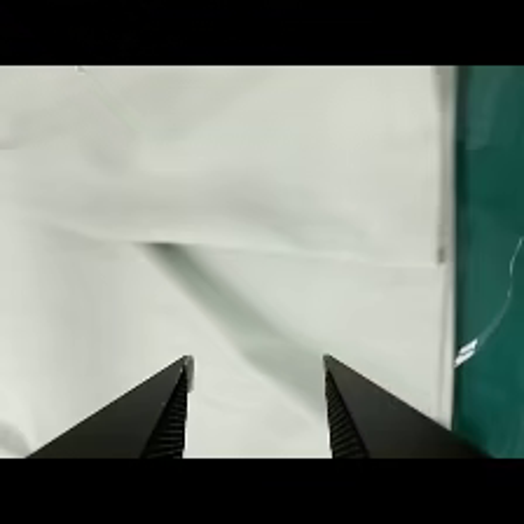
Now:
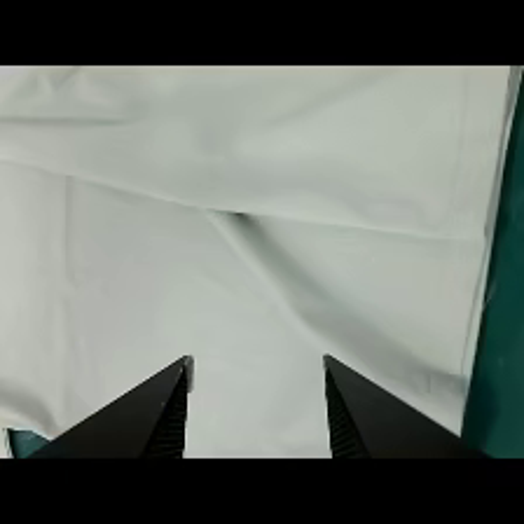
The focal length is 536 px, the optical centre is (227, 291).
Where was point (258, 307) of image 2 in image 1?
[199, 346]
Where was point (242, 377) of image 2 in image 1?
[194, 419]
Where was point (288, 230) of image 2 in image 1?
[220, 260]
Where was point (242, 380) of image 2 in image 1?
[194, 422]
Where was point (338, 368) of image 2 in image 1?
on the gripper
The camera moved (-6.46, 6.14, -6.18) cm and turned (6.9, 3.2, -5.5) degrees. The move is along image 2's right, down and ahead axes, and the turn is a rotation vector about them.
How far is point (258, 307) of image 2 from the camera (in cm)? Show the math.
Same point in image 1: (199, 346)
Lens distortion: small
Without the rotation = (199, 346) rotated by (-6.9, -3.2, 5.5) degrees = (160, 408)
Parallax in y = 408 − 307 = 101 px
Pixels from centre = 408 − 291 = 117 px
Depth = (focal length × move down − pixels from centre × move ahead) ÷ parallax = (536 × 6.14 − 117 × (-6.18)) ÷ 101 = (3291.04 − (-723.06)) ÷ 101 = 4014.1 ÷ 101 = 39.7 cm
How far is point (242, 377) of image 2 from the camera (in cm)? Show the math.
Same point in image 1: (194, 419)
Lens distortion: small
Without the rotation = (194, 419) rotated by (-6.9, -3.2, 5.5) degrees = (146, 485)
Parallax in y = 485 − 377 = 108 px
Pixels from centre = 485 − 291 = 194 px
Depth = (focal length × move down − pixels from centre × move ahead) ÷ parallax = (536 × 6.14 − 194 × (-6.18)) ÷ 108 = (3291.04 − (-1198.92)) ÷ 108 = 4489.96 ÷ 108 = 41.6 cm
